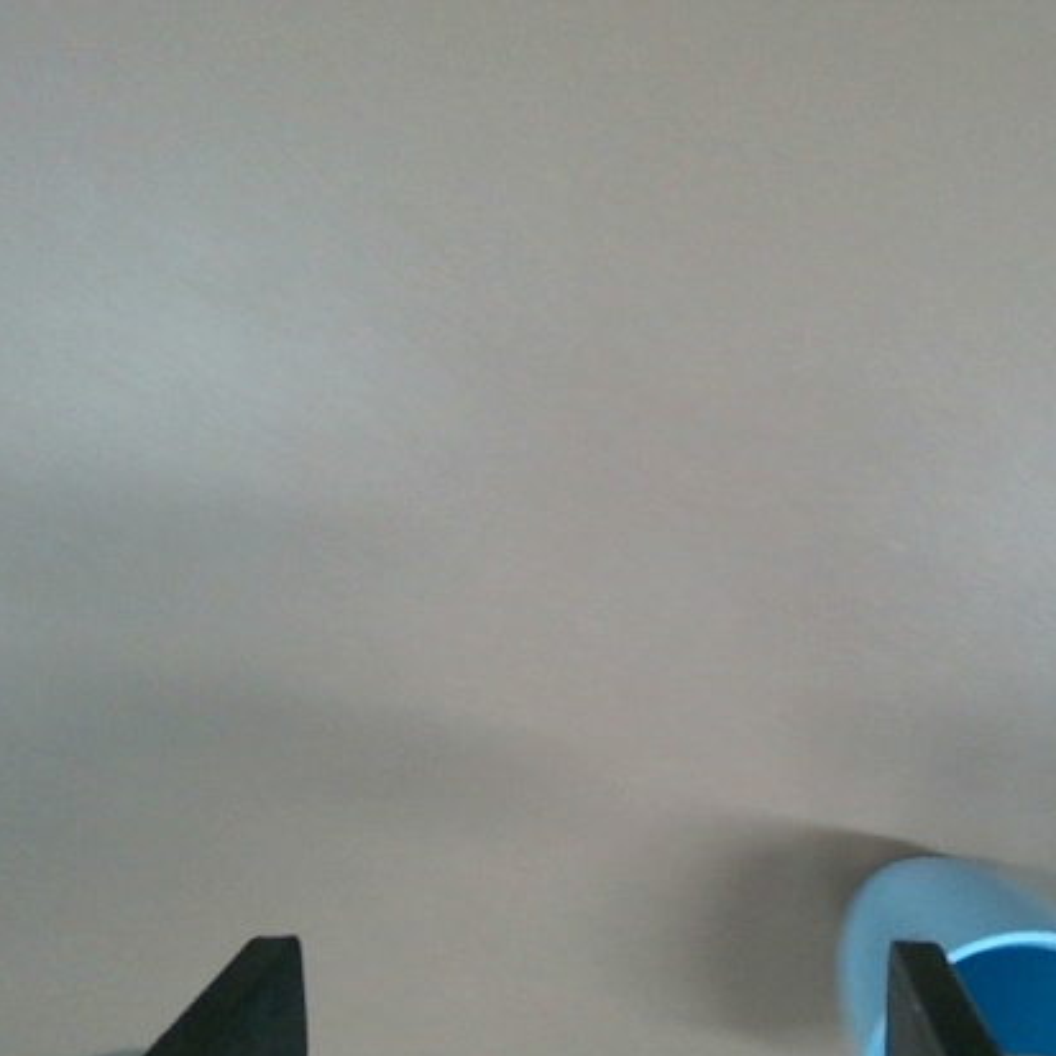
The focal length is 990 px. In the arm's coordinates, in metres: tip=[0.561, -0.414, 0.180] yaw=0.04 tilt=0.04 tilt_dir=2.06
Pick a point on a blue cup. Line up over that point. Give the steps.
Blue cup: at (1054, 995)
Spot straight below the gripper: (637, 782)
Offset right in the image: about 0.123 m
Offset up in the image: about -0.056 m
Image right, in the arm's axes = (cos(yaw), sin(yaw)) = (cos(0.04), sin(0.04)) = (0.999, 0.040)
Image up, in the arm's axes = (-sin(yaw), cos(yaw)) = (-0.040, 0.999)
Move = offset right * image right + offset up * image up = 0.123 * (0.999, 0.040) + (-0.056) * (-0.040, 0.999) = (0.125, -0.051) m
Goal = tip + move = (0.561, -0.414) + (0.125, -0.051) = (0.686, -0.465) m
Length of the move = sqrt(0.125^2 + (-0.051)^2) = 0.135 m
Already lined up (within 0.02 m)? 0.135 >= 0.02, so no
